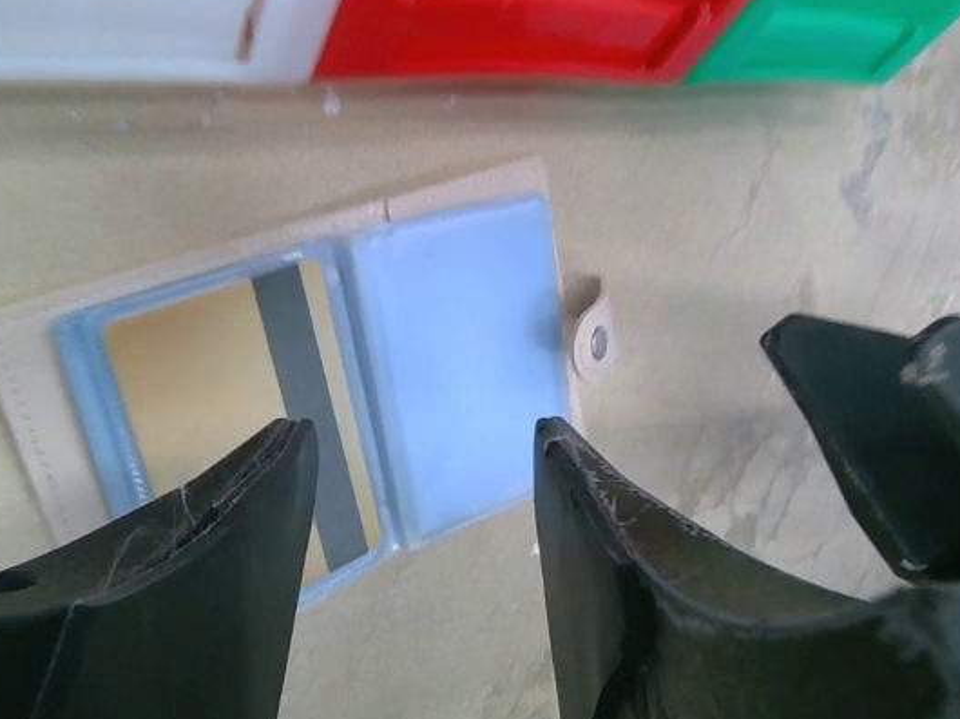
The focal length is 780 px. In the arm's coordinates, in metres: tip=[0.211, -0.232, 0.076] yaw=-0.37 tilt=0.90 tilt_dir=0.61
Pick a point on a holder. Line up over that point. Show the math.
Holder: pixel (55, 388)
Where the gripper would land: (276, 372)
Error right in the image ≈ -0.052 m
Error up in the image ≈ 0.002 m
Image right, in the arm's axes = (cos(yaw), sin(yaw)) = (cos(-0.37), sin(-0.37)) = (0.932, -0.362)
Image up, in the arm's axes = (-sin(yaw), cos(yaw)) = (0.362, 0.932)
Move = error right · image right + error up · image up = -0.052 · (0.932, -0.362) + 0.002 · (0.362, 0.932) = (-0.048, 0.021) m
New position = tip + move = (0.211, -0.232) + (-0.048, 0.021) = (0.163, -0.211) m
Distance to move = √((-0.048)² + 0.021²) = 0.052 m
Already lined up (within 0.02 m)? 0.052 ≥ 0.02, so no
